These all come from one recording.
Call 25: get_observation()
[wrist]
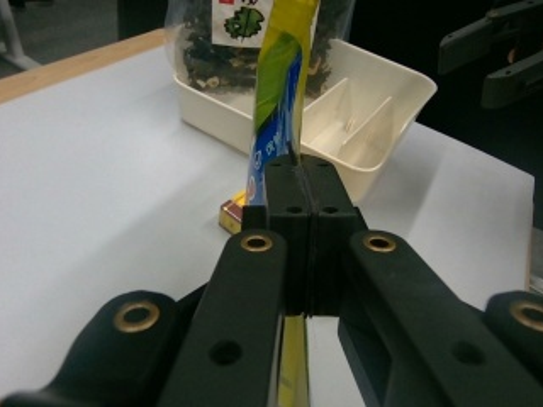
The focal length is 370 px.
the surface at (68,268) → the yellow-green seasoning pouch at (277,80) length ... 20 centimetres
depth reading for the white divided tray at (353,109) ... 42 centimetres
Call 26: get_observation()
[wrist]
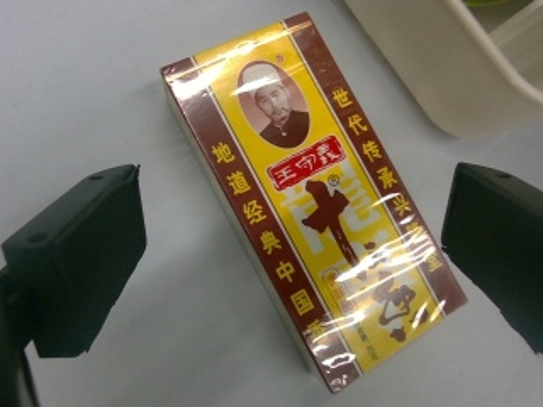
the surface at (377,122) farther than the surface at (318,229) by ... 4 centimetres
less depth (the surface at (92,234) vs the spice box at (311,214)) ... The surface at (92,234)
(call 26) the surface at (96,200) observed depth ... 7 centimetres
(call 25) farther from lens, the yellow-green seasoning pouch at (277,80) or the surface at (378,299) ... The yellow-green seasoning pouch at (277,80)
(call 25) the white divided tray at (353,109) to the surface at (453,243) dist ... 18 centimetres
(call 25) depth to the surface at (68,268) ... 25 centimetres
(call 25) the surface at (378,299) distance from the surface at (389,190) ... 33 centimetres
